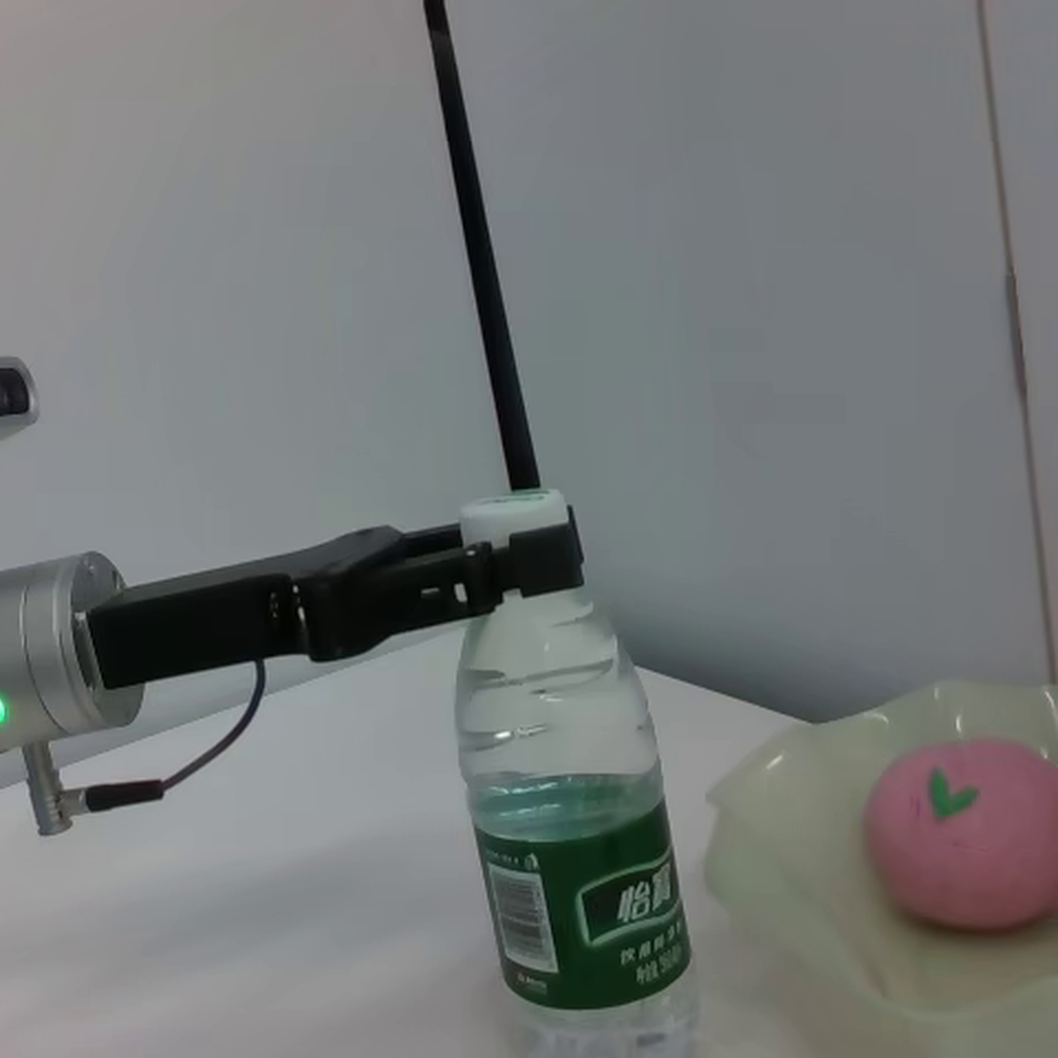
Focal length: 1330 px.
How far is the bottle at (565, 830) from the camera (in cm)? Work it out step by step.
True size ≈ 5.7 cm
Endpoints: (478, 845), (667, 814)
Size in the image = √((667 - 478)² + (845 - 814)²) = 192 px
Distance = focal length · true size / size in the image = 1330 · 5.7 / 192 = 39.5 cm
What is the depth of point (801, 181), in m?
0.589
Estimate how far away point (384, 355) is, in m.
0.860
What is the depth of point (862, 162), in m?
0.556
